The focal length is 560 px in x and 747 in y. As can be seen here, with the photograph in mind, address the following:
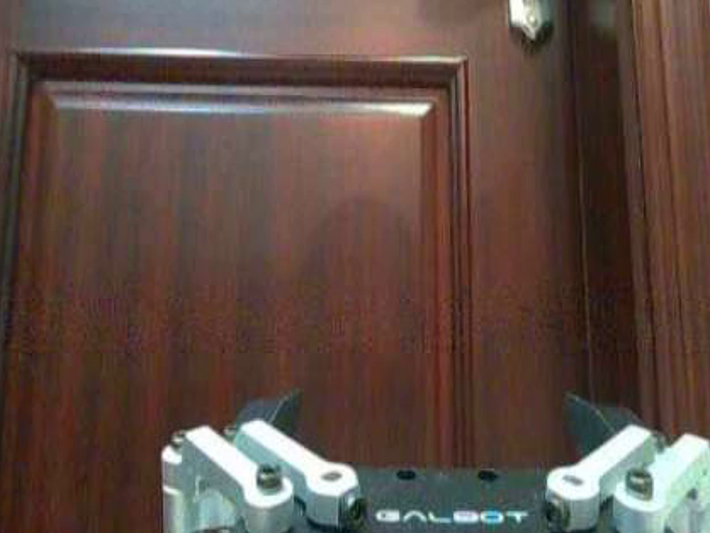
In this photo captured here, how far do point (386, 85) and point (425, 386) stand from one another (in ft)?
0.715

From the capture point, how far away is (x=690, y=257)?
0.403m

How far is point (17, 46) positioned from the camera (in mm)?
532

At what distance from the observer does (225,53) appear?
1.746ft

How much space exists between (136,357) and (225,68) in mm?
214

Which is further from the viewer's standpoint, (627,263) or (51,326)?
(51,326)

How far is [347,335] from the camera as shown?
510 mm

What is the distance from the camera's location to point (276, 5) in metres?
0.536

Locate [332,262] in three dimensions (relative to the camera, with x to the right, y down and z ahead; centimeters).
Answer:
(-2.0, -0.4, 51.6)

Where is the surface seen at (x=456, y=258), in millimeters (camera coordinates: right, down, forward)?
(96, -6, 515)

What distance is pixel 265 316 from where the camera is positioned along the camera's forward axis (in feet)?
1.684

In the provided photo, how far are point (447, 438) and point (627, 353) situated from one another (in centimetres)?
16.6

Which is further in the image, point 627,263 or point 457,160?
point 457,160

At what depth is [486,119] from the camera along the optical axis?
1.722 ft

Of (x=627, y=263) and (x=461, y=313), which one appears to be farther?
(x=461, y=313)

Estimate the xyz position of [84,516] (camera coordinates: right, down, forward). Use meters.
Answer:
(-0.229, 0.159, 0.502)

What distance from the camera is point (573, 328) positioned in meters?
0.505

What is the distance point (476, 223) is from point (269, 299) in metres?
0.200

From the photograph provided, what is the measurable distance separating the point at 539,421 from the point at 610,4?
287mm

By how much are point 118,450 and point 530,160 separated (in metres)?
0.424

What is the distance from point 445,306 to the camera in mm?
511
